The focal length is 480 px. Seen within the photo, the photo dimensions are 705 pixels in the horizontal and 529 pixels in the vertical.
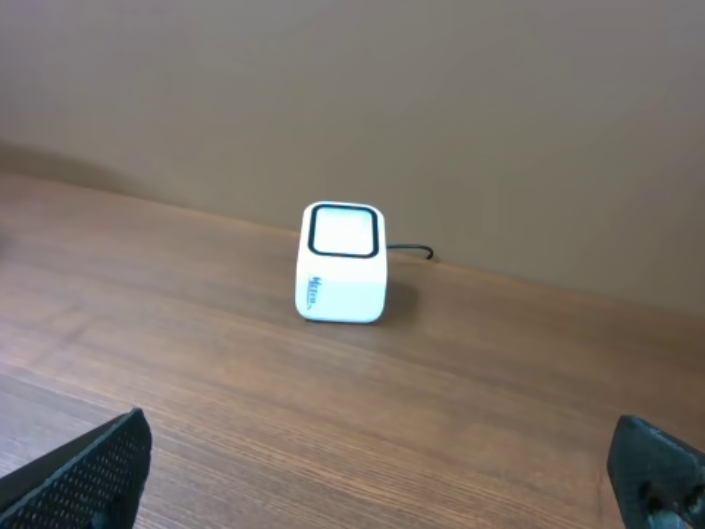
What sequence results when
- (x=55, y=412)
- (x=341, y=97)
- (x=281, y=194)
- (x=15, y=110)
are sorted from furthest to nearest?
(x=15, y=110), (x=281, y=194), (x=341, y=97), (x=55, y=412)

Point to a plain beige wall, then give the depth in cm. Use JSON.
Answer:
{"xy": [503, 118], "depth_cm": 53.8}

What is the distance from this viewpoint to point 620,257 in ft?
1.82

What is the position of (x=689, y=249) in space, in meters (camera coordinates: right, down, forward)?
(0.391, -0.018, 0.525)

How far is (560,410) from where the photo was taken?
38.6 centimetres

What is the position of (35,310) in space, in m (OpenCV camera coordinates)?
(-0.296, 0.043, 0.462)

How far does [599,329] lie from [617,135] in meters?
0.21

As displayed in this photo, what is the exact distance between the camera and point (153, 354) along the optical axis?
1.367 feet

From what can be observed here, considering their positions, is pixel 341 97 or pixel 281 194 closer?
pixel 341 97

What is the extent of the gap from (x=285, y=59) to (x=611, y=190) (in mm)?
424

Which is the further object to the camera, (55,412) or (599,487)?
(55,412)

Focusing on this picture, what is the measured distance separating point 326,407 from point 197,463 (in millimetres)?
100

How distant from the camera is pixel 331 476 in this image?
314 mm

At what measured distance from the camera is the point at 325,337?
458 millimetres

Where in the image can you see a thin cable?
(413, 246)

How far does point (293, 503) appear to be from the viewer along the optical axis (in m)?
0.29

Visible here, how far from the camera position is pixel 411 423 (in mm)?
361

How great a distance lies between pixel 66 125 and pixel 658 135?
2.702ft

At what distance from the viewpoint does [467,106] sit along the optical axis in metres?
0.55
